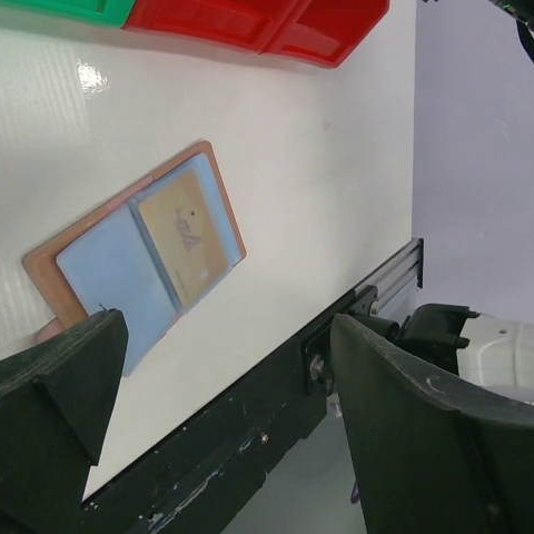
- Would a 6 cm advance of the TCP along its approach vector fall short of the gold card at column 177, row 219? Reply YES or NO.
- YES
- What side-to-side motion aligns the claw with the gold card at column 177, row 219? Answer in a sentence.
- The lateral move that lines the hand up with the gold card at column 177, row 219 is 0.042 m to the left.
